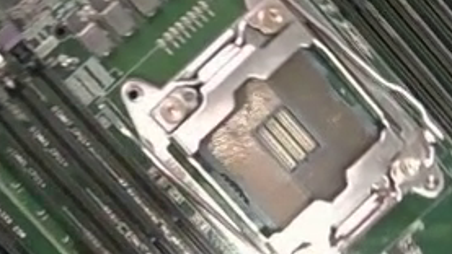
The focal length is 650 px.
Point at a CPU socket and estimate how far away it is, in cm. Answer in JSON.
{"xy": [278, 126], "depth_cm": 22.0}
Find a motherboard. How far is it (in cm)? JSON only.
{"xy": [147, 52], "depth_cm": 22.0}
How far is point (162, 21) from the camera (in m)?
0.220
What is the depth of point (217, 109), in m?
0.214
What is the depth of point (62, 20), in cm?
21.8
